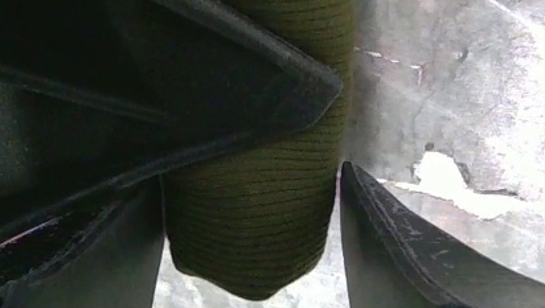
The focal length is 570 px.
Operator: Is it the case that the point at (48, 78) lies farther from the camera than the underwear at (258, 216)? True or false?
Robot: false
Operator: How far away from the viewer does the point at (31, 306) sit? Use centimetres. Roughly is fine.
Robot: 7 centimetres, roughly.
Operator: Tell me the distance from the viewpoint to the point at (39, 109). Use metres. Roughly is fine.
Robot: Maybe 0.09 metres.
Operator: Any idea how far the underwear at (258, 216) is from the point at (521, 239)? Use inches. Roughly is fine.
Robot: 3 inches or so.
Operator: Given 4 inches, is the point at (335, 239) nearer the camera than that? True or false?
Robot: false
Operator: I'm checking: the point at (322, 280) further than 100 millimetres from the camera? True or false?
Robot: true
